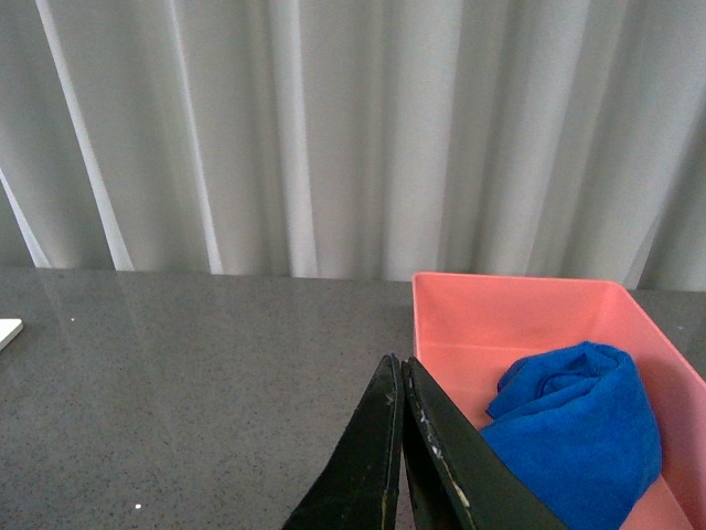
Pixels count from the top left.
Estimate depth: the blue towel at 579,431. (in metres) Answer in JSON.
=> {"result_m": 0.347}
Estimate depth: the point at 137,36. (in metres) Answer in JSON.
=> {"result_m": 0.602}
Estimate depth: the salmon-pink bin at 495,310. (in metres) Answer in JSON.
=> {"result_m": 0.549}
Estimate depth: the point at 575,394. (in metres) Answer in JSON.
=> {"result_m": 0.373}
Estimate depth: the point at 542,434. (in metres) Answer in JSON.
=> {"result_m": 0.349}
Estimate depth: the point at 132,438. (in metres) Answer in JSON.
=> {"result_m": 0.444}
